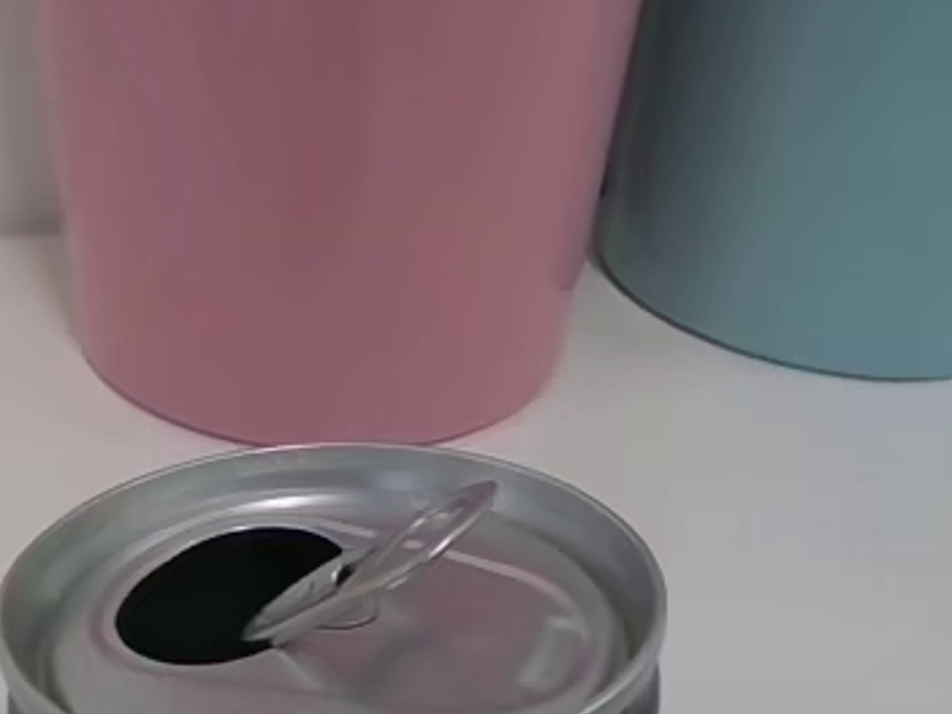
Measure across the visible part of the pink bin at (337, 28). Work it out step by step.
Actual size ≈ 13.8 cm
Opposite edges: (44, 40), (627, 40)
Size in pixels = 627 - 44 = 583 px
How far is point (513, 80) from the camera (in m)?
0.232
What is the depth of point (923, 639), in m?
0.238
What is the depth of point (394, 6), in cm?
21.4
